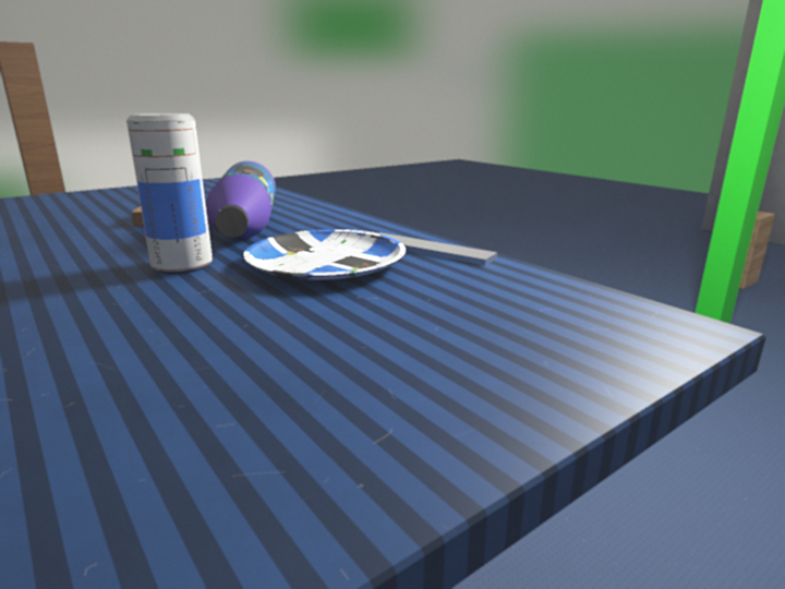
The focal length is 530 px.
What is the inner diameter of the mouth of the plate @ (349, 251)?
13.9 cm
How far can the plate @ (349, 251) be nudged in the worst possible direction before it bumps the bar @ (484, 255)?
0.9 cm
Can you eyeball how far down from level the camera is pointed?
21°
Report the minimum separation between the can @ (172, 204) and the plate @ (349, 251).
3.3 cm
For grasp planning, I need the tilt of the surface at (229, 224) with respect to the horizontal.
90°
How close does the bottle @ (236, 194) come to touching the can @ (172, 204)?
1.4 cm
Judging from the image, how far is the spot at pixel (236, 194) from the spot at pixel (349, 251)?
13.1 cm
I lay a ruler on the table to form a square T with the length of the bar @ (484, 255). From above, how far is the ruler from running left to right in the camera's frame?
56°
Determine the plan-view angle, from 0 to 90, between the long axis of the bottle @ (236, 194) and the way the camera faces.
9°
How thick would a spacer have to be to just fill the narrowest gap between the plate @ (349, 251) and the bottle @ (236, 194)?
1.6 cm
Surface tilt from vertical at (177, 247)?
0°
